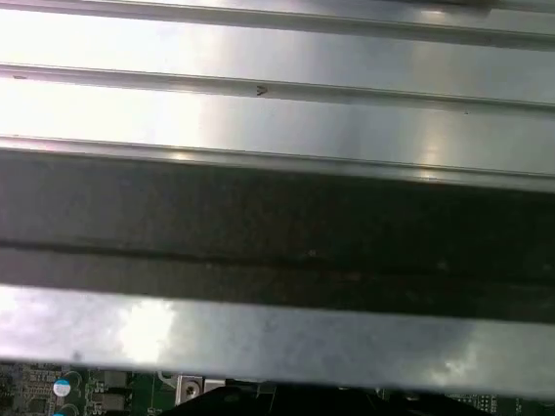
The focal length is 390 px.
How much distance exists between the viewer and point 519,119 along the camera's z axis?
0.213m

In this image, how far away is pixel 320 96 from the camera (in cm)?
21.7

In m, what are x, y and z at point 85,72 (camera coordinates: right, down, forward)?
(-0.106, -0.075, 0.215)

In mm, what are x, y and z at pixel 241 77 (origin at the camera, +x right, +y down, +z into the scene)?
(-20, -72, 215)

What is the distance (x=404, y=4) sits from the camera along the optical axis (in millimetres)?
216

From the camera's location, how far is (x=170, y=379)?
178mm

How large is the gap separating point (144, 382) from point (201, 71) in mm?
161

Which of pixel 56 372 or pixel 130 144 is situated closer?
pixel 56 372

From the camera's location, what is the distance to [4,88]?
0.215 metres

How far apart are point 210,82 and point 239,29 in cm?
3.3

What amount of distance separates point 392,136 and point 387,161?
0.048 feet

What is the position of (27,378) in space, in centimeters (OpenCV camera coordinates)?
(-11.6, 7.9, 17.9)

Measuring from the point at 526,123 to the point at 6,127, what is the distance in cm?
28.7

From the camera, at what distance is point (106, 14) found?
21.6 cm

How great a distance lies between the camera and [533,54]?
215mm

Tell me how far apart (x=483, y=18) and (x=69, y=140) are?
24.0 cm

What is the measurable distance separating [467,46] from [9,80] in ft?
0.839

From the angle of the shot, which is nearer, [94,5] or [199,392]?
[199,392]

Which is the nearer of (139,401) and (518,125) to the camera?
(139,401)

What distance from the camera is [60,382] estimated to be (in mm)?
171

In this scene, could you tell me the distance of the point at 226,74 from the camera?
0.214 meters
